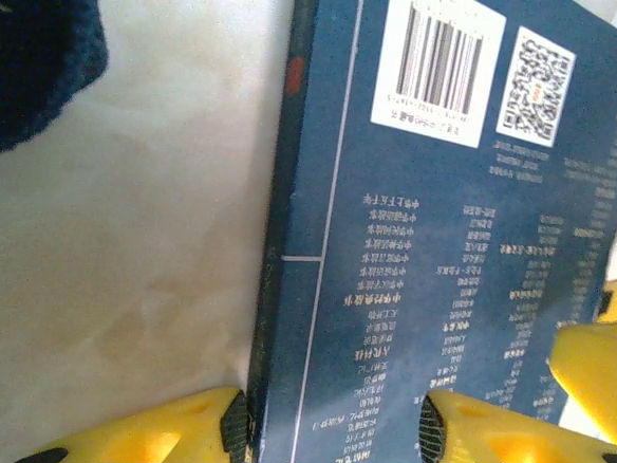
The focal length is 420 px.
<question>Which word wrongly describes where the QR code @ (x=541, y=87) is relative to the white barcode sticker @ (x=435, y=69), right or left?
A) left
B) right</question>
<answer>A</answer>
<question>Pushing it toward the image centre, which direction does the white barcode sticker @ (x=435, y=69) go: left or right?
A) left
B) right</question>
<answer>A</answer>
